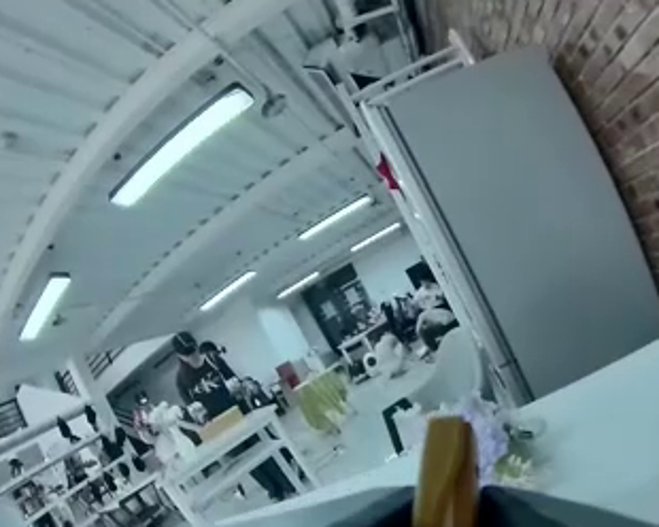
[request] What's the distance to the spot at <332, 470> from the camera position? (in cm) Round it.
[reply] The camera is 238 centimetres from the spot at <332, 470>.
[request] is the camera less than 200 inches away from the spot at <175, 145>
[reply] yes
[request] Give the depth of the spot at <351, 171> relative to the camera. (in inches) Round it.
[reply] Its depth is about 172 inches.
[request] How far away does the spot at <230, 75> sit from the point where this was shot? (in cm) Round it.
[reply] Roughly 233 centimetres.
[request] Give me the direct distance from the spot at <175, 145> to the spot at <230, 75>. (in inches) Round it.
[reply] Roughly 25 inches.
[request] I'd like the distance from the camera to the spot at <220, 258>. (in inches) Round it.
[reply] The spot at <220, 258> sits about 191 inches away.
